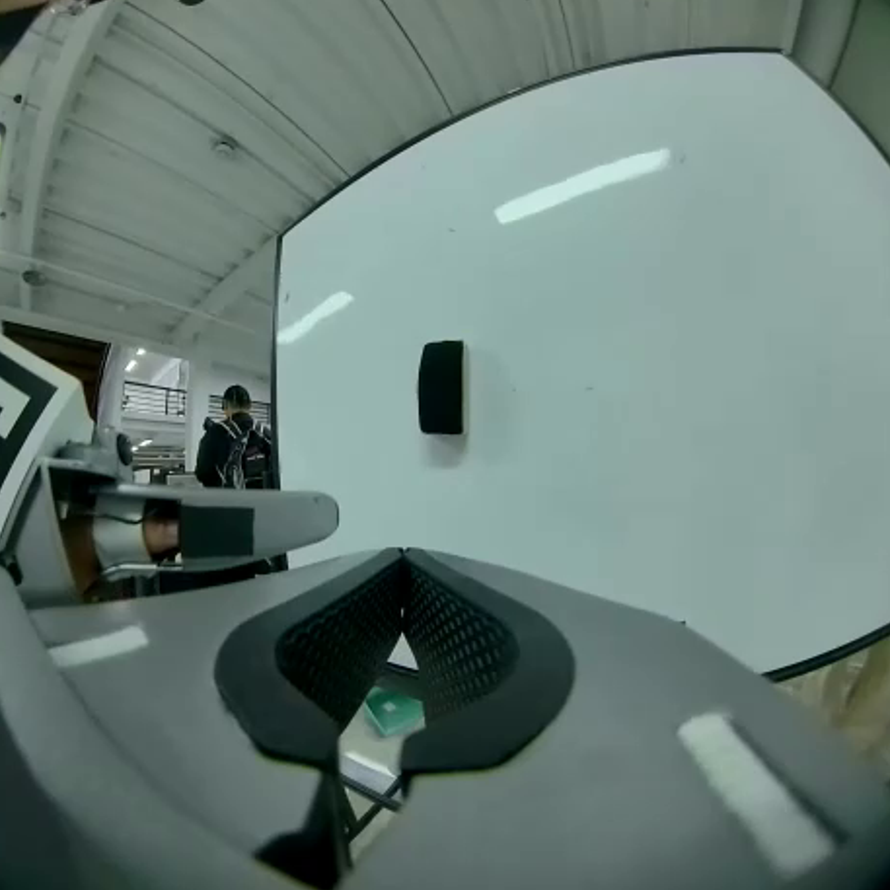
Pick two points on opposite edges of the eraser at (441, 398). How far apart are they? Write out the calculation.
Real size ≈ 10.9 cm
Edge pixels: (441, 341), (441, 435)
Size in pixels = 435 - 341 = 94 px
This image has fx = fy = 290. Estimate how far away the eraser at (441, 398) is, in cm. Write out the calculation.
Distance = focal length × real size / size in pixels = 290 × 10.9 / 94 = 33.6 cm
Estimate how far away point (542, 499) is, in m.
0.280
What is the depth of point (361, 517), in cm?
39.6
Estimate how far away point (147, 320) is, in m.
2.558
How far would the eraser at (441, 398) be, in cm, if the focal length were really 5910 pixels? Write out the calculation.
Distance = focal length × real size / size in pixels = 5910 × 10.9 / 94 = 685.3 cm
